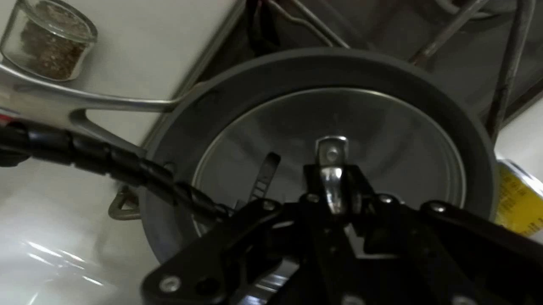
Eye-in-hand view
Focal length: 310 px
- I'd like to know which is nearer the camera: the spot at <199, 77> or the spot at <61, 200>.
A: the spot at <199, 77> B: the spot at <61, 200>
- A
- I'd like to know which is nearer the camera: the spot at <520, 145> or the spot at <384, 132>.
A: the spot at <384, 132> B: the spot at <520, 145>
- A
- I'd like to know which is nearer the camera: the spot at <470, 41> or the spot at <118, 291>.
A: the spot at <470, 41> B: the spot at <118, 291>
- A
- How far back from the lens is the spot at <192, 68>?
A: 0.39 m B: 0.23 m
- B
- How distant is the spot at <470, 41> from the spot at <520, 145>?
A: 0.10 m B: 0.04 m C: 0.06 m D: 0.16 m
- A
